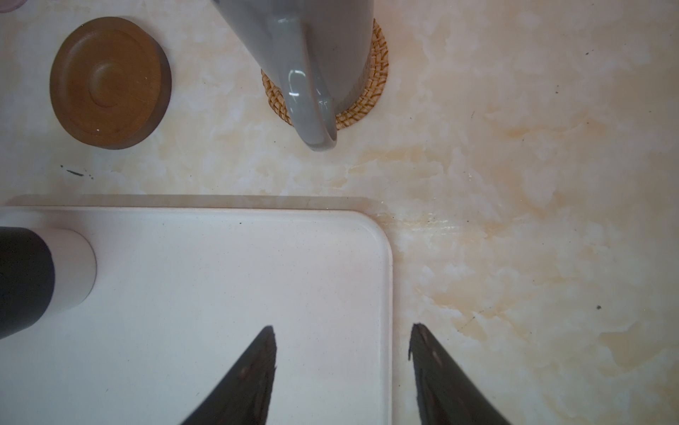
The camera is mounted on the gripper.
Pointing the fingers straight at the rattan coaster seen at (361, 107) calls for a shift of 0.02 meters to the right and 0.07 meters up.
The depth at the rattan coaster is 0.19 meters.
